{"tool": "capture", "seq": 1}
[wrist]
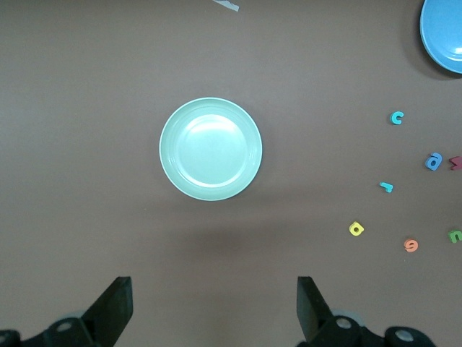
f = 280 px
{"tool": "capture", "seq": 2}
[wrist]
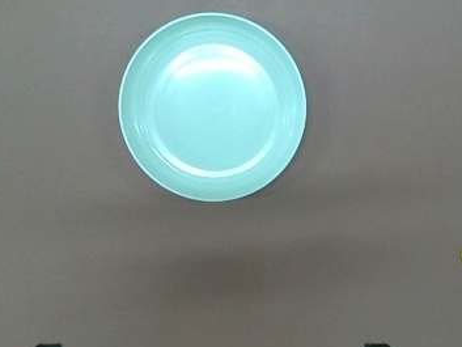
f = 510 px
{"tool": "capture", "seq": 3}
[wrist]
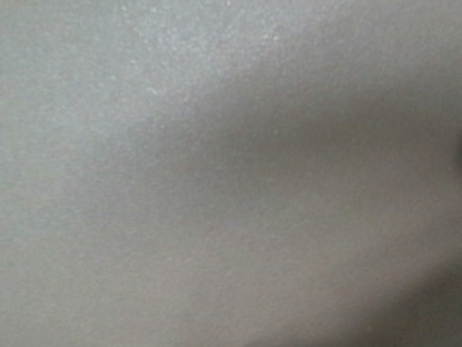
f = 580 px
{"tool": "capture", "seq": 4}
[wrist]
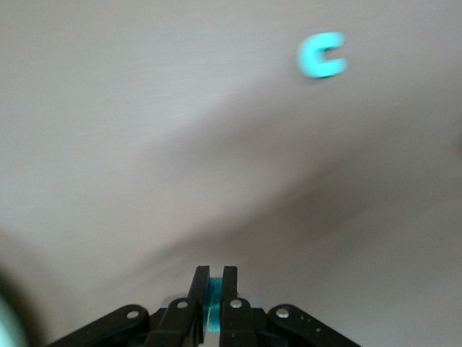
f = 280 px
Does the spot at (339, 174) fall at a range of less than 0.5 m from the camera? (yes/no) yes
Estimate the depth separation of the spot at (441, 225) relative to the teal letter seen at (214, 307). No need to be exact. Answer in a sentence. Relative to the camera, the spot at (441, 225) is deeper than the teal letter seen at (214, 307) by 0.06 m.
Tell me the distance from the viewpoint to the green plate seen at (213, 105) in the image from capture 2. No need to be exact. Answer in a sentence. In camera coordinates, the green plate seen at (213, 105) in the image from capture 2 has a depth of 0.55 m.
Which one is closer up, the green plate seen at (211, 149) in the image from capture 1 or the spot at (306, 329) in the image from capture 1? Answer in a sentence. Of the green plate seen at (211, 149) in the image from capture 1 and the spot at (306, 329) in the image from capture 1, the lower depth value goes to the spot at (306, 329) in the image from capture 1.
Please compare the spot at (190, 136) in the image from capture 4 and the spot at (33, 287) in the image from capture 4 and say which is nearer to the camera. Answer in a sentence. Looking at the spot at (190, 136) in the image from capture 4 and the spot at (33, 287) in the image from capture 4, what sits nearer the lens is the spot at (190, 136) in the image from capture 4.
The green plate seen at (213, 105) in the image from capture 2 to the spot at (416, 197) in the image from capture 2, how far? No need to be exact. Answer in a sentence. From the green plate seen at (213, 105) in the image from capture 2 to the spot at (416, 197) in the image from capture 2 it is 0.25 m.
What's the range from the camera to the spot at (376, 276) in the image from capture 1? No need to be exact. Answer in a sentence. The camera's distance to the spot at (376, 276) in the image from capture 1 comes out to 0.60 m.
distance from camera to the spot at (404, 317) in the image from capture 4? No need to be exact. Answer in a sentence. In camera coordinates, the spot at (404, 317) in the image from capture 4 has a depth of 0.21 m.
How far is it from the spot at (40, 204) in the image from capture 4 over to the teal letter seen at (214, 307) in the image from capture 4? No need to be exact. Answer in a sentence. Going straight from the spot at (40, 204) in the image from capture 4 to the teal letter seen at (214, 307) in the image from capture 4 covers 0.15 m.
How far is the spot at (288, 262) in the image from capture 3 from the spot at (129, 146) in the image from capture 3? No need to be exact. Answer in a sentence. The straight-line distance between the spot at (288, 262) in the image from capture 3 and the spot at (129, 146) in the image from capture 3 is 0.05 m.
